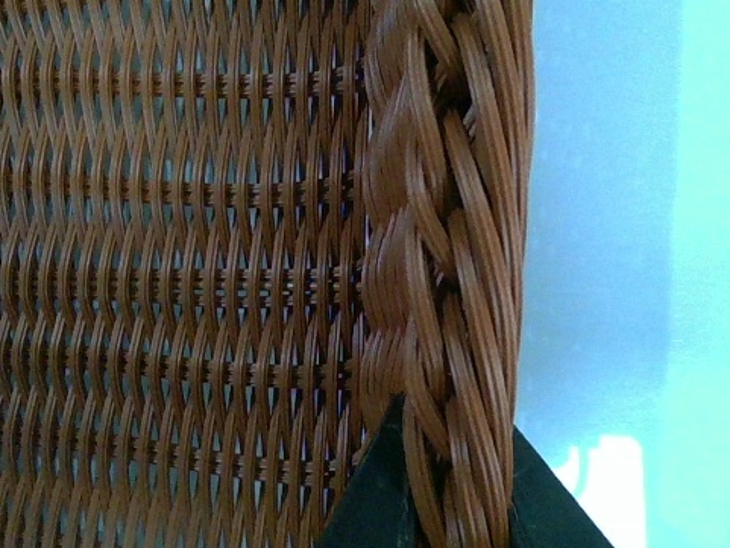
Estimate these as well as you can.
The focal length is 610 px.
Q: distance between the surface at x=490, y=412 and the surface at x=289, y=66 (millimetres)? Around 105 millimetres.
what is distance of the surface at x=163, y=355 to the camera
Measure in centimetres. Around 15.1 centimetres.
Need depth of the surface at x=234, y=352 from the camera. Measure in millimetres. Around 147 millimetres.
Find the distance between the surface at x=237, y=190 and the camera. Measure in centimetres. Around 14.7 centimetres.
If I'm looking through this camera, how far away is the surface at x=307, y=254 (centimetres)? Around 14.6 centimetres.
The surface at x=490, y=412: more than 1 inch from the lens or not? Yes.
